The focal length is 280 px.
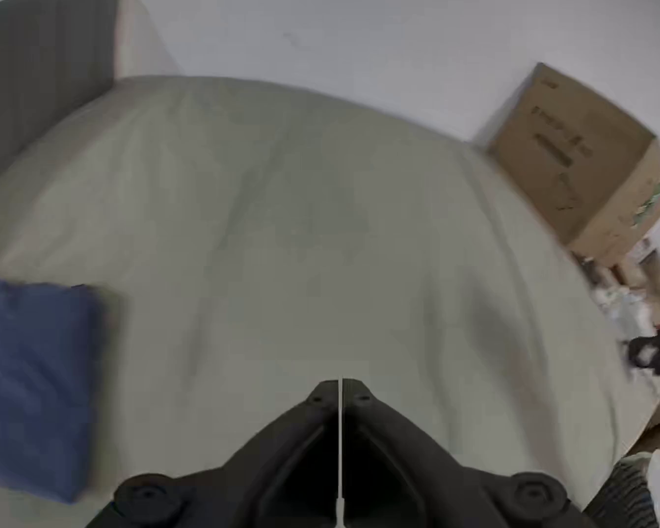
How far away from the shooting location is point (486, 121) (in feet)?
3.140

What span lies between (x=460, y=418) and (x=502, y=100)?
46.83 inches

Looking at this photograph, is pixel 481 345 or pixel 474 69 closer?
pixel 481 345

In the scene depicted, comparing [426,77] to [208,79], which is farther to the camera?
[426,77]

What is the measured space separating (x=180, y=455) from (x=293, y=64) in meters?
1.005

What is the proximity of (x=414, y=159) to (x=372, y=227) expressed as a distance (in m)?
0.333

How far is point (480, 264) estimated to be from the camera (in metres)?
0.428

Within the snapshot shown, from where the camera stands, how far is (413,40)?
2.339 feet

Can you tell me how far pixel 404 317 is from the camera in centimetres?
30.7

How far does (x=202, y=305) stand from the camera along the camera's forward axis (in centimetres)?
24.4

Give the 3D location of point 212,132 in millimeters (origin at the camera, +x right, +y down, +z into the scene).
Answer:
(-215, -241, 447)

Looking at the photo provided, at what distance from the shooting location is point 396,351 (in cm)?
27.6

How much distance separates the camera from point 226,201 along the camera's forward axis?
340 millimetres

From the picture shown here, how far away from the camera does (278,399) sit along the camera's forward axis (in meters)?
0.212

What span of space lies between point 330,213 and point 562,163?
2.957 ft

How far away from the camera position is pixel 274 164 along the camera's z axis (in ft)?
1.392

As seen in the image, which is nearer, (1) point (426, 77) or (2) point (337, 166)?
(2) point (337, 166)

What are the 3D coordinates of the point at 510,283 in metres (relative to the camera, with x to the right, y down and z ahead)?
(0.318, 0.035, 0.426)

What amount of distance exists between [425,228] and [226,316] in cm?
33.3

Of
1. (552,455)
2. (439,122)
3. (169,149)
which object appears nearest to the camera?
(552,455)

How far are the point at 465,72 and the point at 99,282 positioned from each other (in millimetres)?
1179

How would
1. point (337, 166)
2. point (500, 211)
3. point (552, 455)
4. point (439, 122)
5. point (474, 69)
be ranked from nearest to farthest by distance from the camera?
point (552, 455) → point (337, 166) → point (500, 211) → point (474, 69) → point (439, 122)

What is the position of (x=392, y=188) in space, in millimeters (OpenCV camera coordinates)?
(113, -137, 487)
